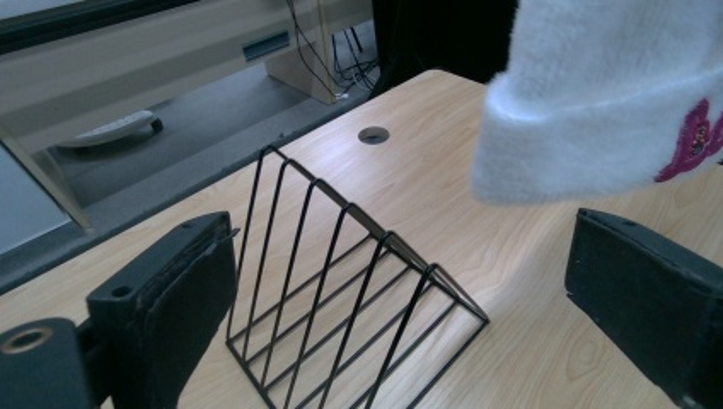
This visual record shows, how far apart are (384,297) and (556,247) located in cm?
19.8

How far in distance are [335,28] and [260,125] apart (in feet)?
1.84

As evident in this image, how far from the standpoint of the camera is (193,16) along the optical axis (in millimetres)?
1246

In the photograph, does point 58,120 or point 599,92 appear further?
point 58,120

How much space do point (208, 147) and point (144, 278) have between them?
1.71 metres

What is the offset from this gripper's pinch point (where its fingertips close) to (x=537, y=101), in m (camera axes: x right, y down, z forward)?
(0.090, -0.066, 0.096)

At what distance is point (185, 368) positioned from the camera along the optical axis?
70 millimetres

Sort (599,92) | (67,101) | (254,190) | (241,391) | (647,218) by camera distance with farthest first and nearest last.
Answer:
(67,101)
(647,218)
(241,391)
(254,190)
(599,92)

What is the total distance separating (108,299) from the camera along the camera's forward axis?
0.06 m

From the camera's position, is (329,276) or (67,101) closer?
(329,276)

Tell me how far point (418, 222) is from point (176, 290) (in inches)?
15.40

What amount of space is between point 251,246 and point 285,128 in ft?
4.37

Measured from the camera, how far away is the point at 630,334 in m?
0.07

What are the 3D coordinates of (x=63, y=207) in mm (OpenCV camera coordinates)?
(-987, 7, 1215)

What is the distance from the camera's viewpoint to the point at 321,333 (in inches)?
13.84

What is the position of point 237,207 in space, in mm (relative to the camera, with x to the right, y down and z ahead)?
(-162, 3, 483)

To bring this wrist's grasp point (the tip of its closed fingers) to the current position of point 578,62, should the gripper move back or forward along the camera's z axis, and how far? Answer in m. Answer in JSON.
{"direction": "forward", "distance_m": 0.086}

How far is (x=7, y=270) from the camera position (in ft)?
3.80

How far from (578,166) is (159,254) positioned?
0.769 ft

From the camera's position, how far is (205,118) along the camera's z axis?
1.80 meters

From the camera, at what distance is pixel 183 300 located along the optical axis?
68mm

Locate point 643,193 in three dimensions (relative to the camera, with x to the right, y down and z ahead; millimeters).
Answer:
(350, -14, 455)

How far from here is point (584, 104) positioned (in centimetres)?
21.0

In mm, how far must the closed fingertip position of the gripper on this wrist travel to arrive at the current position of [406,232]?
324

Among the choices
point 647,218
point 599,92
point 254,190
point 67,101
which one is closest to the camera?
point 599,92

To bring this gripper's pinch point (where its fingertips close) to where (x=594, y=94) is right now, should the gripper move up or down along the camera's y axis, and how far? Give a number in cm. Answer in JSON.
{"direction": "up", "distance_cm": 7.0}

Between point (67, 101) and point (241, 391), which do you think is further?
point (67, 101)
